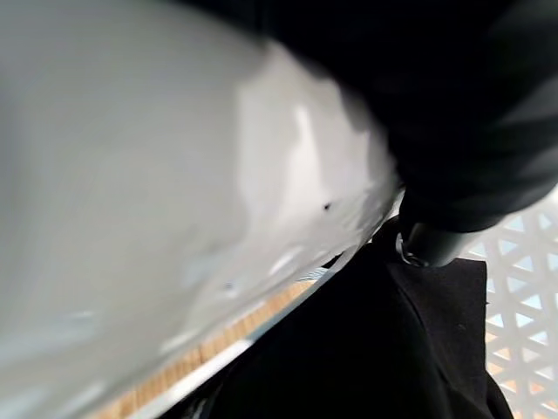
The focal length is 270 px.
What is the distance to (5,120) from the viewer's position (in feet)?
0.114

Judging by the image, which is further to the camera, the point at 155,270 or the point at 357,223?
the point at 357,223

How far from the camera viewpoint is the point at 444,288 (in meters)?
0.109

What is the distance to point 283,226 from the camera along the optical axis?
6.6 centimetres

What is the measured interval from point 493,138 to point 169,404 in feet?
0.333

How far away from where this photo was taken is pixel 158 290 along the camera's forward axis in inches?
2.21

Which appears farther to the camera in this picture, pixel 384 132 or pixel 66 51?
pixel 384 132

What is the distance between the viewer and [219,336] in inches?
3.32

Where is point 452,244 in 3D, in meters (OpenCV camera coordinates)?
(0.051, 0.006, 0.083)

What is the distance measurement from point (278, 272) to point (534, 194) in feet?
0.208

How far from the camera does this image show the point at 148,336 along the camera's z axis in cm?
6.4

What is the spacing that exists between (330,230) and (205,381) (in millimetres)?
57

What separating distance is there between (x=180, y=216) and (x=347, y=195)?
42mm

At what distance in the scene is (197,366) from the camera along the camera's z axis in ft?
0.272

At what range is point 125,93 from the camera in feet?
0.129

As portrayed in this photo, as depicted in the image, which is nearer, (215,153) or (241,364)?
(215,153)

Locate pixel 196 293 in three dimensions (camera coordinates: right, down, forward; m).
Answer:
(-0.021, 0.016, 0.064)

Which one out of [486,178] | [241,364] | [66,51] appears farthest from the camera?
[241,364]

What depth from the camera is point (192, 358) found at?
0.082m

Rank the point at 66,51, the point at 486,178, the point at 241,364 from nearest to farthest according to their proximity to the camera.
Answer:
the point at 66,51, the point at 486,178, the point at 241,364

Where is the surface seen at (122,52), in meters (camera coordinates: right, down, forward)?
(-0.023, -0.025, 0.039)

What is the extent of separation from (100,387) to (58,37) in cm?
7.4
